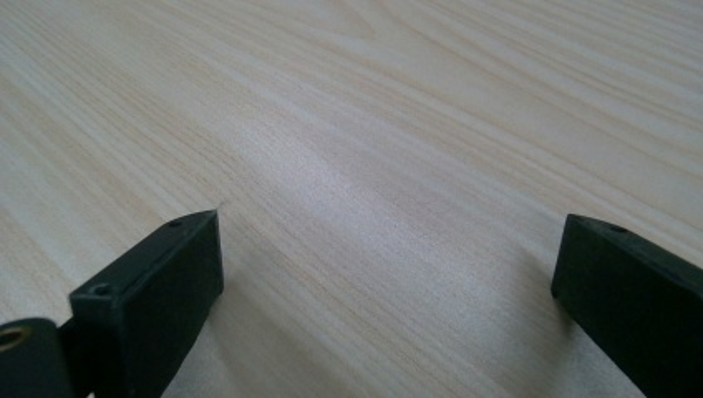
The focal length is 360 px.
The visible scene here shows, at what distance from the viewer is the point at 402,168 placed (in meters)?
0.116

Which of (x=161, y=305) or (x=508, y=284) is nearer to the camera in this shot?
(x=161, y=305)

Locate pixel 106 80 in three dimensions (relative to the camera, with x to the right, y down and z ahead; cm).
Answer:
(-9.1, -4.4, 13.4)

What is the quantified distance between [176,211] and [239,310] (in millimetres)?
37

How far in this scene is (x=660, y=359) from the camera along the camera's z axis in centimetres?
6.0

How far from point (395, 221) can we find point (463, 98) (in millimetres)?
55

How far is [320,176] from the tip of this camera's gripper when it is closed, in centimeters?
2.3

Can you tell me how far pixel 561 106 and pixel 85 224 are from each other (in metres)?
0.160

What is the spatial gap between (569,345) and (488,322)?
0.021 m

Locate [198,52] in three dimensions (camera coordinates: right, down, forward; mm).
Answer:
(-60, -57, 140)

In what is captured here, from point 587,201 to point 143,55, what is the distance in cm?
16.6

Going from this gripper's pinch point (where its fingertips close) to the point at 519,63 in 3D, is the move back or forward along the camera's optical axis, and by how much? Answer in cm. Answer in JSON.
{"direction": "forward", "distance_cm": 2.5}

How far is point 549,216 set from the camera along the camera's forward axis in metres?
0.107

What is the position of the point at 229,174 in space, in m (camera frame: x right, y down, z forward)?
(-0.038, -0.008, 0.114)

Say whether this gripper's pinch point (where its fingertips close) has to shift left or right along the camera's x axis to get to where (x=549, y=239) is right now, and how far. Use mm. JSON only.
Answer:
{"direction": "right", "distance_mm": 49}

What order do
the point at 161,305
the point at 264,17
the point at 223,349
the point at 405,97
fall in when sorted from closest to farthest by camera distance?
the point at 161,305
the point at 223,349
the point at 405,97
the point at 264,17

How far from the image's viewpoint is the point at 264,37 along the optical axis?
0.474 feet

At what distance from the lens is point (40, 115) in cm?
12.6

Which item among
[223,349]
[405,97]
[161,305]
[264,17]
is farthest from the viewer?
[264,17]

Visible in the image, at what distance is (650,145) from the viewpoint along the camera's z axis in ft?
0.392

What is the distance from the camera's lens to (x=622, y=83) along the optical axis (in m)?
0.132

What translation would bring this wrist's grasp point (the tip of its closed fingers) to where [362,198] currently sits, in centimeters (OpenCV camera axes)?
(-0.5, -0.7, -0.2)

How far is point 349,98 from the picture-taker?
0.129 m

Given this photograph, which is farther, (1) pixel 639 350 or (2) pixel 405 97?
(2) pixel 405 97

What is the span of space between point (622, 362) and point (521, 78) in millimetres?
102

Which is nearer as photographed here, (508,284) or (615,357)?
(615,357)

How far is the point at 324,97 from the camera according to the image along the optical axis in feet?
0.425
